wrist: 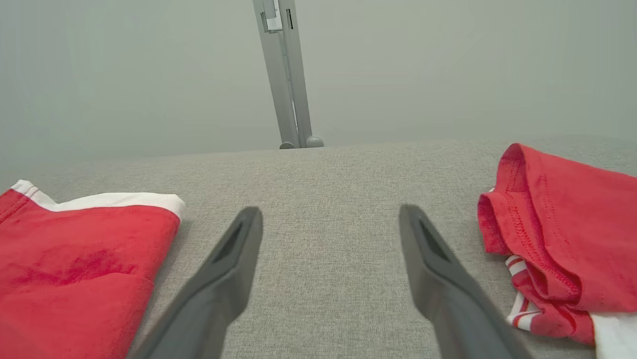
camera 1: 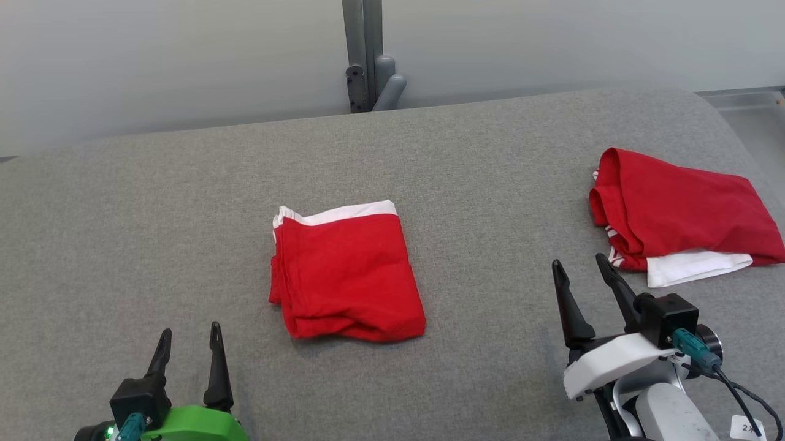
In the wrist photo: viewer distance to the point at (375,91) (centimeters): 67
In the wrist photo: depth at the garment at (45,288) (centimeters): 22
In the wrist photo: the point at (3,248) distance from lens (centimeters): 24
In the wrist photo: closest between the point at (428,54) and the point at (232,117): point at (428,54)
